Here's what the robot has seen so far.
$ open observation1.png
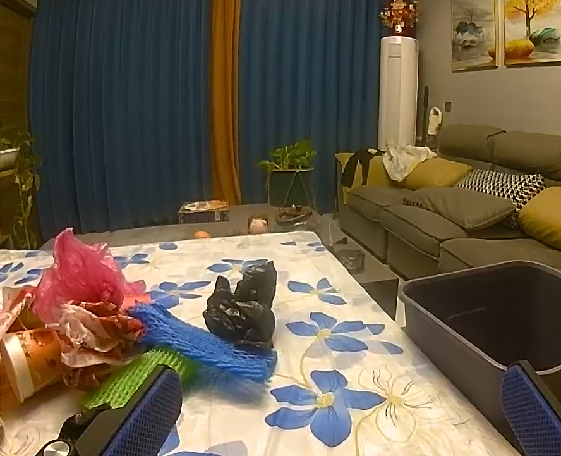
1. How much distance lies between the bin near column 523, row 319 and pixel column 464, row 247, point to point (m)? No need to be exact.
1.2 m
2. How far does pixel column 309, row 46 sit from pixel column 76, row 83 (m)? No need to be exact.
2.2 m
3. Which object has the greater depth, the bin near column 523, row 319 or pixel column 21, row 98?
pixel column 21, row 98
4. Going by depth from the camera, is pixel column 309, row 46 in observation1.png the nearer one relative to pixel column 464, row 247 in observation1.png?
no
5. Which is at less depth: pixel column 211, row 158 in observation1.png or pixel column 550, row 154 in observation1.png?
pixel column 550, row 154 in observation1.png
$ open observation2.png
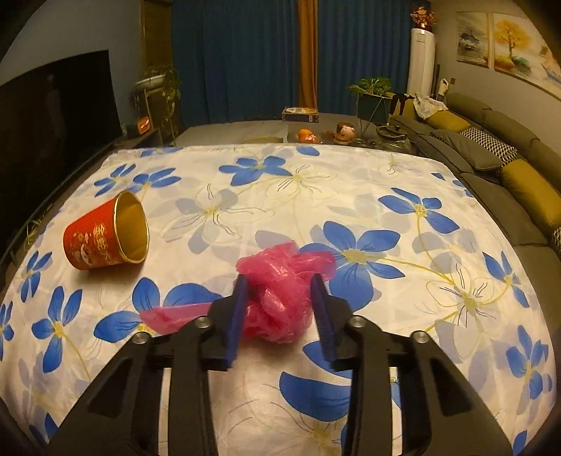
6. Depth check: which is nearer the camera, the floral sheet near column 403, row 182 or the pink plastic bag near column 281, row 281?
the pink plastic bag
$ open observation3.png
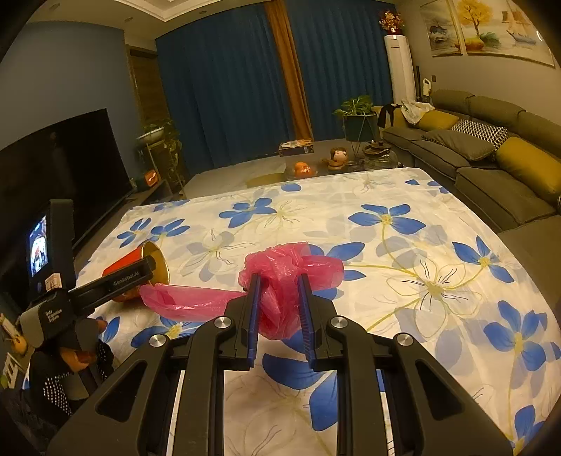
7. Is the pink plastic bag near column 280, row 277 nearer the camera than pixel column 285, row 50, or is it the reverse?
the pink plastic bag near column 280, row 277
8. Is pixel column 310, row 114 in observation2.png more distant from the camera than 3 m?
no
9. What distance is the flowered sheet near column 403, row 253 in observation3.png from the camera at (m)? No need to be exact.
0.2 m
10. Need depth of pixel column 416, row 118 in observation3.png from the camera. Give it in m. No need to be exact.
1.8 m
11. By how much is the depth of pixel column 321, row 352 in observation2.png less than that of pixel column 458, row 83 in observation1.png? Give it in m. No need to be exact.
2.8 m
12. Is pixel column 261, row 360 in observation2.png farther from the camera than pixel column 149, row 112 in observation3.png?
no
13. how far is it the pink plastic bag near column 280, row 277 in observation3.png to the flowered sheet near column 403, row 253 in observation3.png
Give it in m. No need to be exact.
0.2 m
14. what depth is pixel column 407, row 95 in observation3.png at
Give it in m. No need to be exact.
2.2 m
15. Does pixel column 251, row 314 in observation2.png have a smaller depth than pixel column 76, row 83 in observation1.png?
yes
